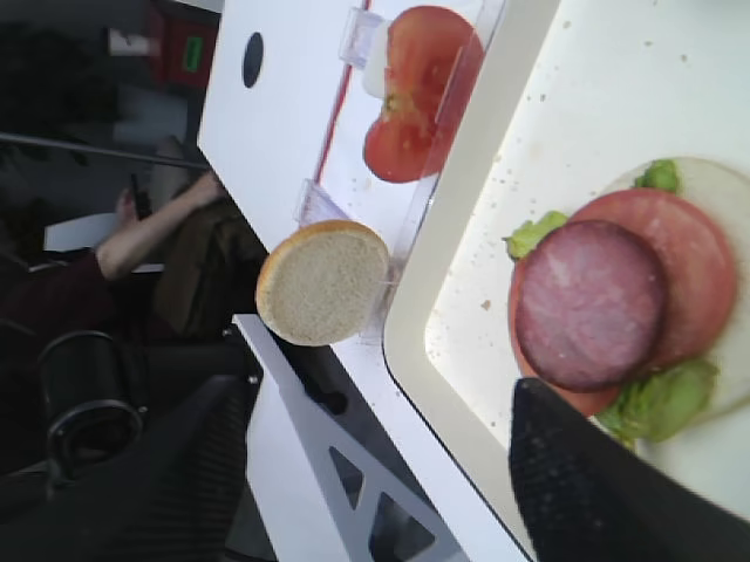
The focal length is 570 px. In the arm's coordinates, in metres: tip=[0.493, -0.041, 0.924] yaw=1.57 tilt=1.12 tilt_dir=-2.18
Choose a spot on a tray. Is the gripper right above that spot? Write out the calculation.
Tray: pixel (639, 81)
Going straight down, the gripper lands at: (730, 399)
Gap right in the picture ≈ -0.027 m
Gap up in the picture ≈ 0.124 m
Picture right, in the arm's axes = (cos(yaw), sin(yaw)) = (cos(1.57), sin(1.57)) = (0.001, 1.000)
Picture up, in the arm's axes = (-sin(yaw), cos(yaw)) = (-1.000, 0.001)
Move = gap right × picture right + gap up × picture up = -0.027 × (0.001, 1.000) + 0.124 × (-1.000, 0.001) = (-0.124, -0.027) m
Target = tip + move = (0.493, -0.041) + (-0.124, -0.027) = (0.369, -0.068) m
Distance to move = √((-0.124)² + (-0.027)²) = 0.127 m
Lined up (within 0.02 m)? 0.127 ≥ 0.02, so no
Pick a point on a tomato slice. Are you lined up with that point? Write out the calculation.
Tomato slice: pixel (694, 251)
Going straight down, the gripper lands at: (730, 399)
Gap right in the picture ≈ 0.001 m
Gap up in the picture ≈ 0.048 m
Picture right, in the arm's axes = (cos(yaw), sin(yaw)) = (cos(1.57), sin(1.57)) = (0.001, 1.000)
Picture up, in the arm's axes = (-sin(yaw), cos(yaw)) = (-1.000, 0.001)
Move = gap right × picture right + gap up × picture up = 0.001 × (0.001, 1.000) + 0.048 × (-1.000, 0.001) = (-0.048, 0.001) m
Target = tip + move = (0.493, -0.041) + (-0.048, 0.001) = (0.445, -0.040) m
Distance to move = √((-0.048)² + 0.001²) = 0.048 m
Lined up (within 0.02 m)? 0.048 ≥ 0.02, so no
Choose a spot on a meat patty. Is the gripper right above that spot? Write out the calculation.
Meat patty: pixel (592, 303)
Going straight down, the gripper lands at: (730, 399)
Gap right in the picture ≈ -0.025 m
Gap up in the picture ≈ 0.031 m
Picture right, in the arm's axes = (cos(yaw), sin(yaw)) = (cos(1.57), sin(1.57)) = (0.001, 1.000)
Picture up, in the arm's axes = (-sin(yaw), cos(yaw)) = (-1.000, 0.001)
Move = gap right × picture right + gap up × picture up = -0.025 × (0.001, 1.000) + 0.031 × (-1.000, 0.001) = (-0.031, -0.025) m
Target = tip + move = (0.493, -0.041) + (-0.031, -0.025) = (0.462, -0.066) m
Distance to move = √((-0.031)² + (-0.025)²) = 0.040 m
Lined up (within 0.02 m)? 0.040 ≥ 0.02, so no
